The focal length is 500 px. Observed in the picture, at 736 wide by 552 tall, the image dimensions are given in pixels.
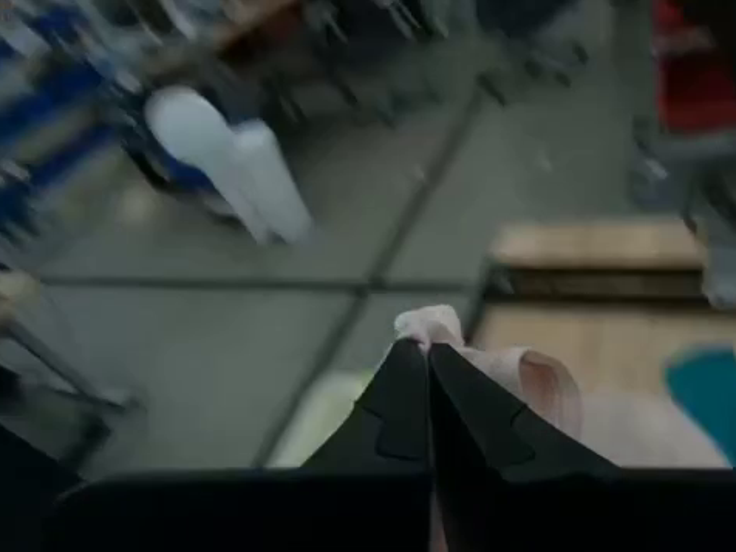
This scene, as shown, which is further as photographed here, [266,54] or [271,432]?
[266,54]

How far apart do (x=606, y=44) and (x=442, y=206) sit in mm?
1664

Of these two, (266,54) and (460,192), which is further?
(266,54)

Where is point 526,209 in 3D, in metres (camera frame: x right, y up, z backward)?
(0.755, 0.316, -2.353)

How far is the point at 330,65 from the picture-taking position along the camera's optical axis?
3641mm

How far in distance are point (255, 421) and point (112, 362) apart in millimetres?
1337

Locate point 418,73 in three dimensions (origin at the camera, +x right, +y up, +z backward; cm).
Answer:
(40.2, 161.2, -397.7)

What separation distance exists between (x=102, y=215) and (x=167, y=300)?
1.602m

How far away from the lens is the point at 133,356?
9.391ft

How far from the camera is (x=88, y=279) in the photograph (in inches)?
154.07

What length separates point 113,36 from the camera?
116.28 inches

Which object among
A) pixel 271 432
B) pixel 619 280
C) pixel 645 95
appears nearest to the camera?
pixel 619 280

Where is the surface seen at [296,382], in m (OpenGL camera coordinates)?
(-0.299, -0.446, -2.105)

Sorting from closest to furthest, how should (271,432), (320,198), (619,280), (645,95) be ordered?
(619,280)
(271,432)
(645,95)
(320,198)

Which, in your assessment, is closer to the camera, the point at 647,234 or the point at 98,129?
the point at 647,234

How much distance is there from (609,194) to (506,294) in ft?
5.518

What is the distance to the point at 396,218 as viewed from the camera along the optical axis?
2.777 metres

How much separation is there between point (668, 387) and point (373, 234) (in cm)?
225.3

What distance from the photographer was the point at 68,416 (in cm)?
247.9

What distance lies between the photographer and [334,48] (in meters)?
3.575

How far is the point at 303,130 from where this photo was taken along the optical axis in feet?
13.727

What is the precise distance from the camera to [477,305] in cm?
79.6

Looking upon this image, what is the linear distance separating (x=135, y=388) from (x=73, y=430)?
0.320 metres
